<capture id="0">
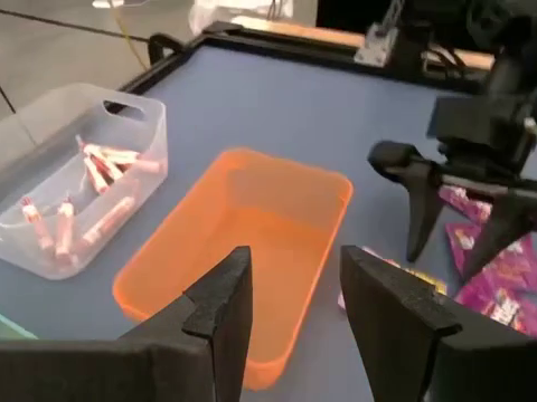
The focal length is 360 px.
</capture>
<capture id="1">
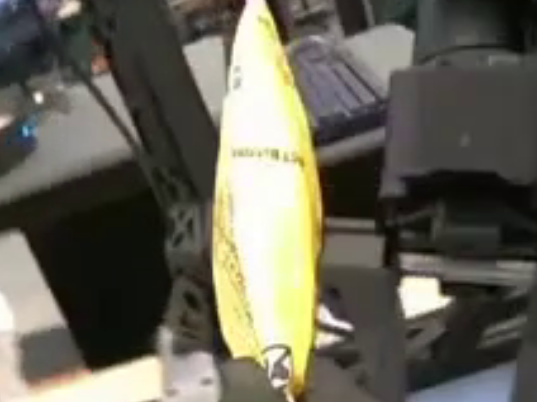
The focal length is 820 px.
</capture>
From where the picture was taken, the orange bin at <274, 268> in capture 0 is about 13.0 inches away.
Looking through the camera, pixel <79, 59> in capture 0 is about 103.4 inches away.
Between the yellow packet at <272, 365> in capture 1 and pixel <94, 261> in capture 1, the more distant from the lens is pixel <94, 261> in capture 1.
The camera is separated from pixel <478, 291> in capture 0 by 12.3 inches.
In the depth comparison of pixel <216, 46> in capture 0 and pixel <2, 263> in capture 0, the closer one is pixel <2, 263> in capture 0.
